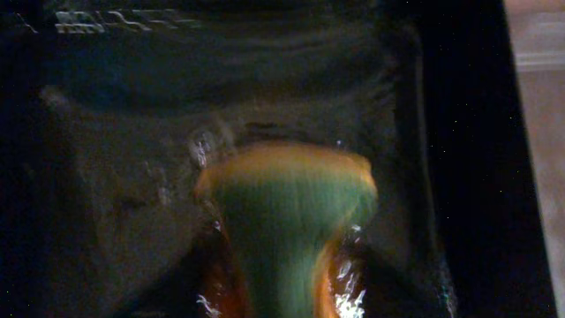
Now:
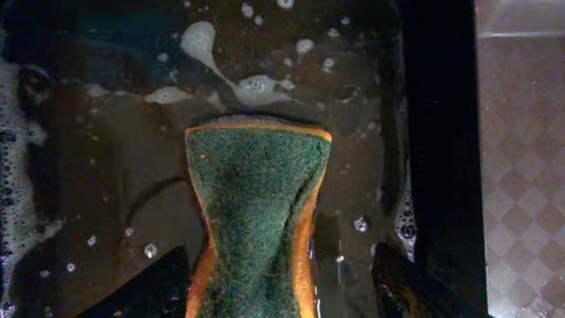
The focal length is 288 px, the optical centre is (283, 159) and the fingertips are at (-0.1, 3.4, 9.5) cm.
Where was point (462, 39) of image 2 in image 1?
[496, 65]
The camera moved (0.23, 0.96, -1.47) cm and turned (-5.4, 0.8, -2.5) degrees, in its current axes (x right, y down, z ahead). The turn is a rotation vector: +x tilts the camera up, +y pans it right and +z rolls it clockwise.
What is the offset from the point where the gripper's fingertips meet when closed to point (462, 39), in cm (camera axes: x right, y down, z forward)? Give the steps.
Match in image 1: (496, 65)
Lens distortion: small
With the camera's turn undone = (496, 65) rotated by (5.4, -0.8, 2.5) degrees = (502, 45)
Disparity in x = 502 − 462 = 40 px
Pixels from centre = 502 − 283 = 219 px
Depth = (focal length × move right − pixels from centre × move ahead) ÷ disparity = (288 × 0.23 − 219 × (-1.47)) ÷ 40 = (66.24 − (-321.93)) ÷ 40 = 388.17 ÷ 40 = 9.7 cm
Right of the camera = (x − centre x) × depth ÷ focal length = (462 − 283) × 9.7 ÷ 288 = 6.0 cm
Down from the camera = (y − centre y) × depth ÷ focal length = (39 − 159) × 9.7 ÷ 288 = -4.0 cm
Offset = (right, down, depth) − fingertips = (6.0, -4.0, 9.7) − (-0.1, 3.4, 9.5) = (6.1, -7.4, 0.2) cm
Between the fingers? no
